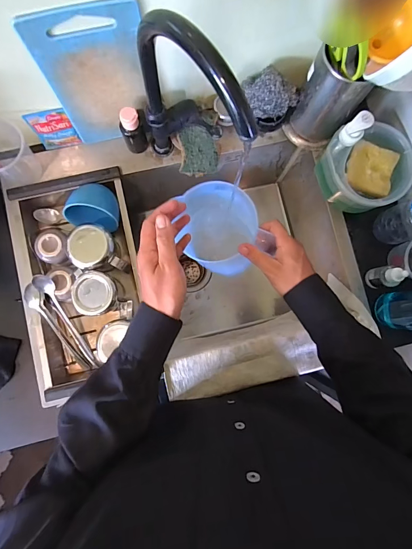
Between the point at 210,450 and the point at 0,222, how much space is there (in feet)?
1.738

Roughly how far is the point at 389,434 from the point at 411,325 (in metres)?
0.259

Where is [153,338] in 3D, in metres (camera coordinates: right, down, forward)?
(-0.063, 0.077, 0.391)

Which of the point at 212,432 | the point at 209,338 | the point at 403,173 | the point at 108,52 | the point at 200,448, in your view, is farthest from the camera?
the point at 209,338

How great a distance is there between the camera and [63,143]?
1.947ft

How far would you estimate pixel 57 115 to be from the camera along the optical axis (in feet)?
1.761

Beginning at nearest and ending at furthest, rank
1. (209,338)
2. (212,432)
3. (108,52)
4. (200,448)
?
(200,448)
(212,432)
(108,52)
(209,338)

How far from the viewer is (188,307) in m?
0.790

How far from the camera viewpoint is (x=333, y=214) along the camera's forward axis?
603 millimetres

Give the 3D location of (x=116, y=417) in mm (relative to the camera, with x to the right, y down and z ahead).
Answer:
(-99, 159, 360)

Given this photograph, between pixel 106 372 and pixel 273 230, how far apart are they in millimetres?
300

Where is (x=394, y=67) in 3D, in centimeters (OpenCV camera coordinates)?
(22.1, -24.3, 38.0)

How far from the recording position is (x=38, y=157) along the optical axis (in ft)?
1.942

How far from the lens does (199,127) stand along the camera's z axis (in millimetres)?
569

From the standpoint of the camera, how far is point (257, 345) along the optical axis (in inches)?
22.62

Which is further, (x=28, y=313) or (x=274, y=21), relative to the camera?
(x=28, y=313)

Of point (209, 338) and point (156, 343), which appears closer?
point (156, 343)

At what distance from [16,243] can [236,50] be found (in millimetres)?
482

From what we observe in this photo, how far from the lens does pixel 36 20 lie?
370 millimetres

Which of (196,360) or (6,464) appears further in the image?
(6,464)

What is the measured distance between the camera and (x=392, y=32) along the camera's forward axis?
44.4 cm

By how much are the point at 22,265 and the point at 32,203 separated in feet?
0.394

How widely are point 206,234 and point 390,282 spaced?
1.113 ft
